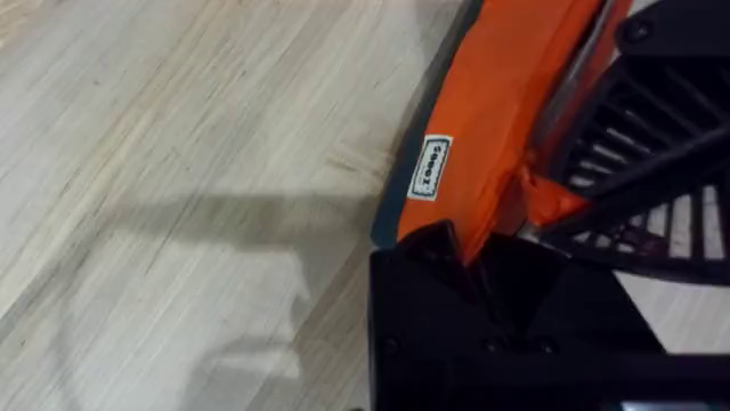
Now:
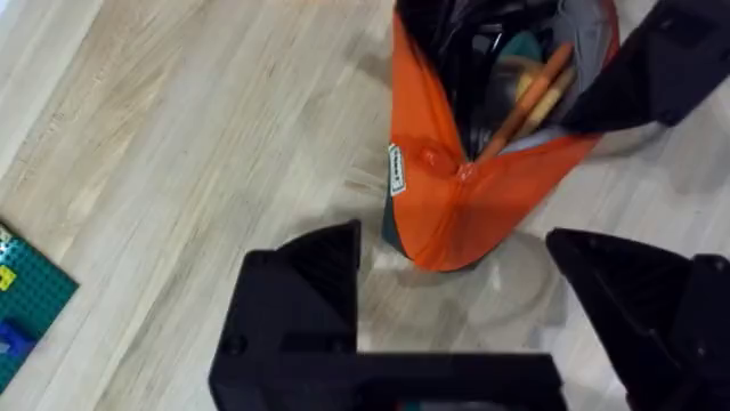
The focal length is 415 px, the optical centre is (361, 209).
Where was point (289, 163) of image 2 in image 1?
[255, 124]
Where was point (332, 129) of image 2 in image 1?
[319, 90]
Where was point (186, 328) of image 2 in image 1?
[69, 343]
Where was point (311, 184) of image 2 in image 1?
[284, 157]
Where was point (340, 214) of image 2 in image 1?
[319, 201]
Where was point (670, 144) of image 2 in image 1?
hidden
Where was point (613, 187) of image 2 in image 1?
hidden
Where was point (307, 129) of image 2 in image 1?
[285, 83]
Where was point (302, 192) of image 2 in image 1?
[270, 165]
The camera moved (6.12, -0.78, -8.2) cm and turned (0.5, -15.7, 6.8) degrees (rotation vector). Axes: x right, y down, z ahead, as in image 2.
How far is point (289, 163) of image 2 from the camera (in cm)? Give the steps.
In image 1: (255, 124)
Lens distortion: small
Corrected for the turn = (255, 124) rotated by (-0.5, 15.7, -6.8) degrees = (362, 137)
Shift in x = 362 - 289 = 73 px
Pixels from centre = 362 - 361 = 1 px
Depth = (focal length × move right - pixels from centre × move ahead) / shift = (415 × 6.12 - 1 × (-8.2)) / 73 = (2539.8 - (-8.2)) / 73 = 2548 / 73 = 34.9 cm
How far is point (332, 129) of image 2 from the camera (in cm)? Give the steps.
In image 1: (319, 90)
Lens distortion: small
Corrected for the turn = (319, 90) rotated by (-0.5, 15.7, -6.8) degrees = (420, 92)
Shift in x = 420 - 332 = 88 px
Pixels from centre = 420 - 361 = 59 px
Depth = (focal length × move right - pixels from centre × move ahead) / shift = (415 × 6.12 - 59 × (-8.2)) / 88 = (2539.8 - (-483.8)) / 88 = 3023.6 / 88 = 34.4 cm
